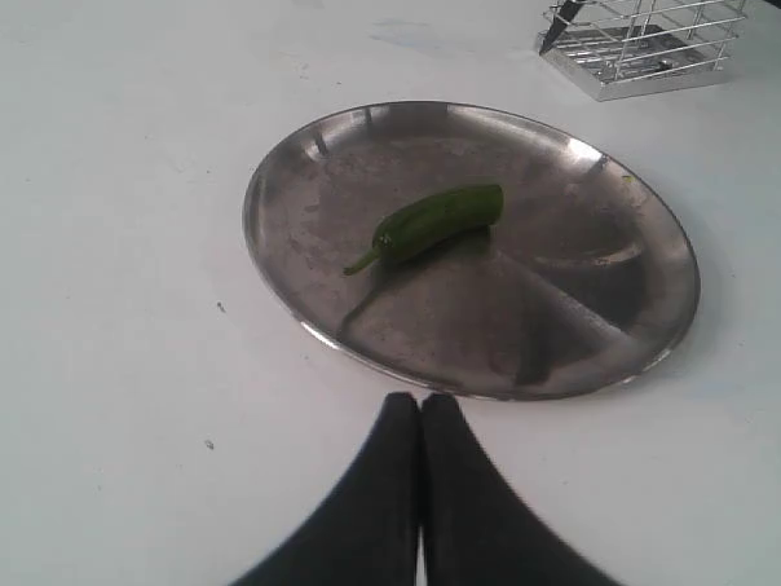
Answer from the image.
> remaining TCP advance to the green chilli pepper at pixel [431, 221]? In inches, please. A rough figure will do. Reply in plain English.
Counting only the direction the gripper points, the green chilli pepper at pixel [431, 221] is ahead of the jaw tips by 9 inches.
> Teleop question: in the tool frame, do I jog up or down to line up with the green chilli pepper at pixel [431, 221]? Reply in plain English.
For pointing at the green chilli pepper at pixel [431, 221], the required vertical shift in the tool frame is down.
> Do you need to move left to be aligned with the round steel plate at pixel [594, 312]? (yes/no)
no
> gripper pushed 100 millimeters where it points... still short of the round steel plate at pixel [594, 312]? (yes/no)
yes
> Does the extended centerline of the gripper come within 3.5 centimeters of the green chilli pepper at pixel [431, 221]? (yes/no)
yes
